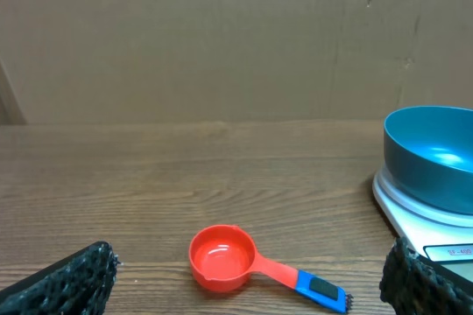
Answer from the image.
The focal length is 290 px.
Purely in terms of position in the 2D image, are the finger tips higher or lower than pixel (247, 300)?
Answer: higher
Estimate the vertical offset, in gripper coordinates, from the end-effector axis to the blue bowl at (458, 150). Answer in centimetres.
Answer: down: 8.4
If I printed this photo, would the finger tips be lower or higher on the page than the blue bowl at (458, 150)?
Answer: lower
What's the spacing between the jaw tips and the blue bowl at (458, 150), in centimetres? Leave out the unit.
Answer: 39.5
